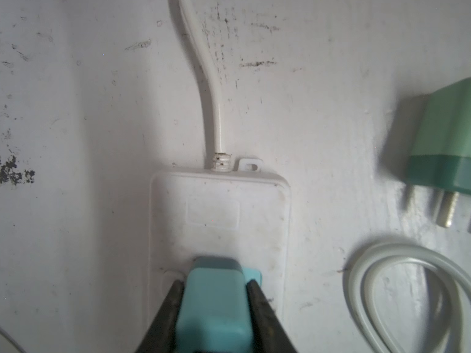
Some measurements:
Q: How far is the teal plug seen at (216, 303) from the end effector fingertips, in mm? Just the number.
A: 23
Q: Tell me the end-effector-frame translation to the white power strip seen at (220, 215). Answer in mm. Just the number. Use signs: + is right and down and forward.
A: 4, -21, 25
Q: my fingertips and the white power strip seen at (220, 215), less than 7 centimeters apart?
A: Yes.
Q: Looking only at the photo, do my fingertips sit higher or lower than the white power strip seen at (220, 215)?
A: Lower.
